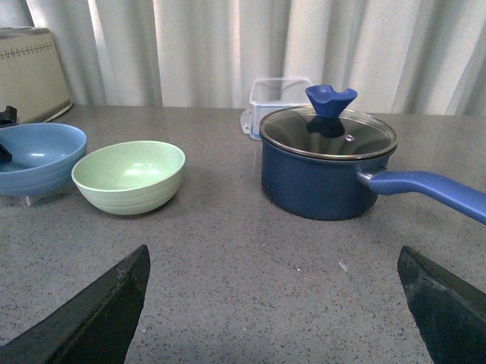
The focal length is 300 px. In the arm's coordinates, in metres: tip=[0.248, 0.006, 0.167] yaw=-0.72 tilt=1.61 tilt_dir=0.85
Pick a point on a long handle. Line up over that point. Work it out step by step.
Long handle: at (461, 197)
Where the gripper would land: below the image
Error right in the image ≈ 0.169 m
Error up in the image ≈ 0.135 m
Image right, in the arm's axes = (cos(yaw), sin(yaw)) = (cos(-0.72), sin(-0.72)) = (0.752, -0.659)
Image up, in the arm's axes = (-sin(yaw), cos(yaw)) = (0.659, 0.752)
Move = error right · image right + error up · image up = 0.169 · (0.752, -0.659) + 0.135 · (0.659, 0.752) = (0.216, -0.010) m
New position = tip + move = (0.248, 0.006) + (0.216, -0.010) = (0.464, -0.004) m
Length of the move = √(0.216² + (-0.010)²) = 0.216 m
Lined up before moving (within 0.02 m)? 0.216 ≥ 0.02, so no
